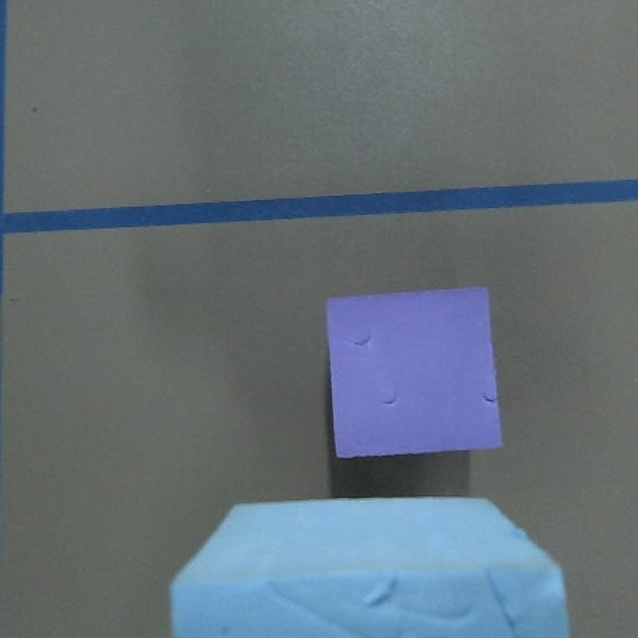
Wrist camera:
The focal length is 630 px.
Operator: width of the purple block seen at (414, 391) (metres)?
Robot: around 0.060 metres
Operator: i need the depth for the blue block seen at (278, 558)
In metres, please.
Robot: around 0.145 metres
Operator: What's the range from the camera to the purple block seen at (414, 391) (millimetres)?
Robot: around 236 millimetres
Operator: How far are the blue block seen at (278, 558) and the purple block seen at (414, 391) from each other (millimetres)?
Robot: around 106 millimetres
